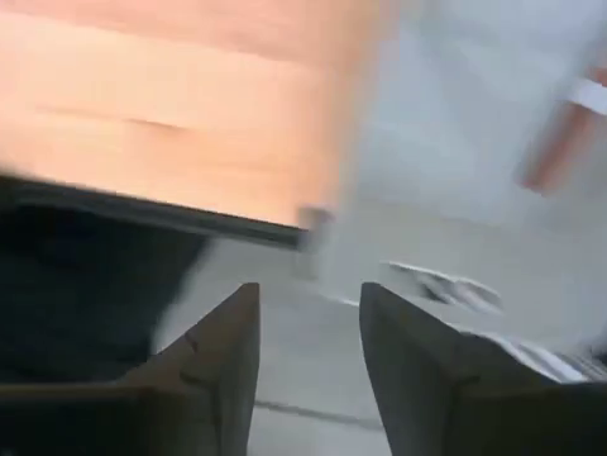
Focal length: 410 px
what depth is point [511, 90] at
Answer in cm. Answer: 20.3 cm
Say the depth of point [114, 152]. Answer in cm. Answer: 24.7 cm
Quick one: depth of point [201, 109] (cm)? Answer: 22.4 cm
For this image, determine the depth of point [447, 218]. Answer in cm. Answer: 25.2 cm
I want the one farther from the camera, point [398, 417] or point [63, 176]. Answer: point [63, 176]
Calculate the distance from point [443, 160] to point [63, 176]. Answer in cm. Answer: 23.8 cm
